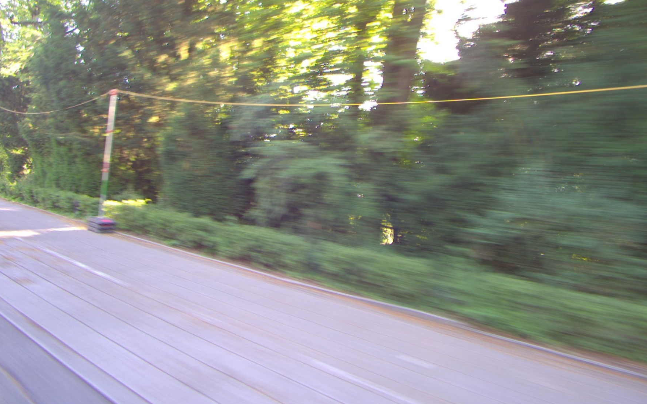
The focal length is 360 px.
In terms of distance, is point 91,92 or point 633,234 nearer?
point 633,234

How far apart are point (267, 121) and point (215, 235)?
2.65m

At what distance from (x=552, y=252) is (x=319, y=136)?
489cm

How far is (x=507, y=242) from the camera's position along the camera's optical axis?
18.3 ft

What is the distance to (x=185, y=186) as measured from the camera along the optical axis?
9.33 m

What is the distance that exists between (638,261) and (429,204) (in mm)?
3570

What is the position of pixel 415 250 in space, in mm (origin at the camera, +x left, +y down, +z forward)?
(-1752, 902, 6917)

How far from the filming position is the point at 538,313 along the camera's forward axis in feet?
17.0

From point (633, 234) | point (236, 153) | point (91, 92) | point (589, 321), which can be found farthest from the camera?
point (91, 92)

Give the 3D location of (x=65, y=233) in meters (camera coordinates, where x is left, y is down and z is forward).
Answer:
(6.18, 0.73, 8.56)

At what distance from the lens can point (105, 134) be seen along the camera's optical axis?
1132 centimetres

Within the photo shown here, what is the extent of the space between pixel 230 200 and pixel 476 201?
5.76 metres

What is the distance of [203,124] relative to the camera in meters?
8.93

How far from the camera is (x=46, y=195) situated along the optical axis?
12.6m

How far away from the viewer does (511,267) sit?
19.7ft

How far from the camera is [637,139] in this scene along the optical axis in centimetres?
487

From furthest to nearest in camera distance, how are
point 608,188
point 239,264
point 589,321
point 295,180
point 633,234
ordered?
1. point 295,180
2. point 239,264
3. point 608,188
4. point 633,234
5. point 589,321

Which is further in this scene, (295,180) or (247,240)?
(295,180)

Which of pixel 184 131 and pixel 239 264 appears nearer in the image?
pixel 239 264

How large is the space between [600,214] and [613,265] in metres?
0.74

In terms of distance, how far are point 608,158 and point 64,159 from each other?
15.0 meters

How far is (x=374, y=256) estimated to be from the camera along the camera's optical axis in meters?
5.52

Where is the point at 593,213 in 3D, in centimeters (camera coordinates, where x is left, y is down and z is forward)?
(-353, 15, 480)
